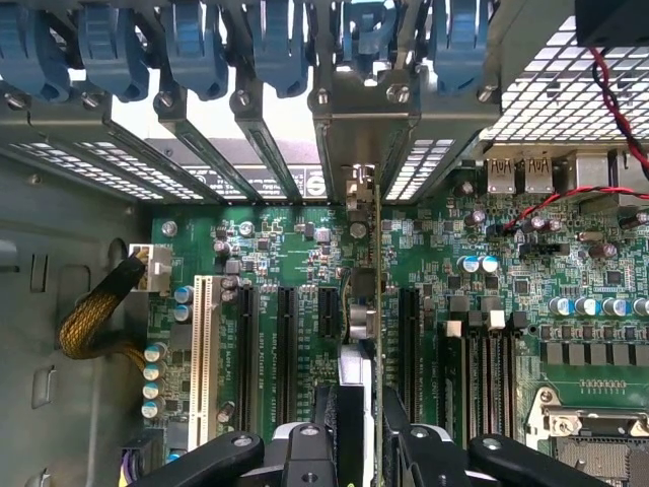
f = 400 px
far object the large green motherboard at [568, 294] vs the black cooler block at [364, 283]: The large green motherboard.
